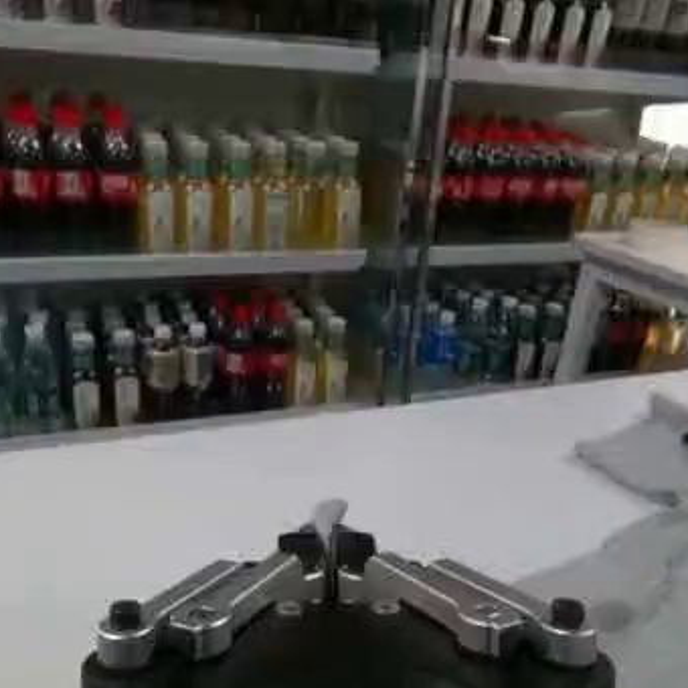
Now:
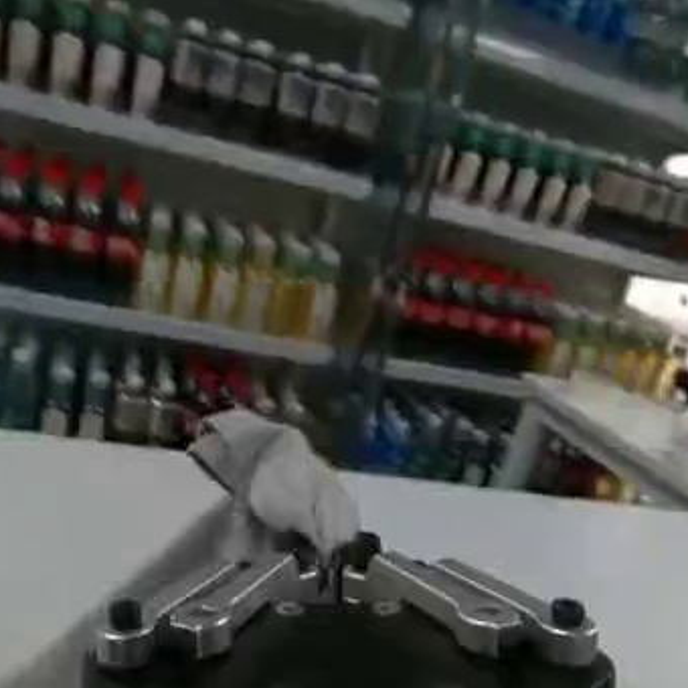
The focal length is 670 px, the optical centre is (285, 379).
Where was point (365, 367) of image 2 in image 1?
[401, 263]
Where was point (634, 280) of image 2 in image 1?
[651, 110]
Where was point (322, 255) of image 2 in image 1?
[338, 148]
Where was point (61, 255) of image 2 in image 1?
[51, 209]
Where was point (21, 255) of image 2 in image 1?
[6, 219]
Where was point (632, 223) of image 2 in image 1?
[656, 43]
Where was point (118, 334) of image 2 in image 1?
[133, 284]
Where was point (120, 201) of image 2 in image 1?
[102, 129]
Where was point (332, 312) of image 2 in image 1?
[358, 210]
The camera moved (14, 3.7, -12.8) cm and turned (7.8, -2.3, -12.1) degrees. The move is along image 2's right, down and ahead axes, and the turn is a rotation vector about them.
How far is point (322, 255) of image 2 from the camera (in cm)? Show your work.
Same point in image 1: (338, 148)
Lens distortion: small
Corrected for the turn = (338, 148) rotated by (-7.8, 2.3, 12.1) degrees = (399, 263)
Parallax in x = 399 − 322 = 77 px
Pixels from centre = 399 − 285 = 114 px
Depth = (focal length × move right − pixels from centre × move ahead) / parallax = (670 × 14 − 114 × (-12.8)) / 77 = (9380 − (-1459.2)) / 77 = 10839.2 / 77 = 140.8 cm
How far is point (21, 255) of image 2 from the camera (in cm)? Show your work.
Same point in image 1: (6, 219)
Lens distortion: small
Corrected for the turn = (6, 219) rotated by (-7.8, 2.3, 12.1) degrees = (73, 265)
Parallax in x = 73 − 21 = 52 px
Pixels from centre = 73 − 285 = -212 px
Depth = (focal length × move right − pixels from centre × move ahead) / parallax = (670 × 14 − (-212) × (-12.8)) / 52 = (9380 − 2713.6) / 52 = 6666.4 / 52 = 128.2 cm
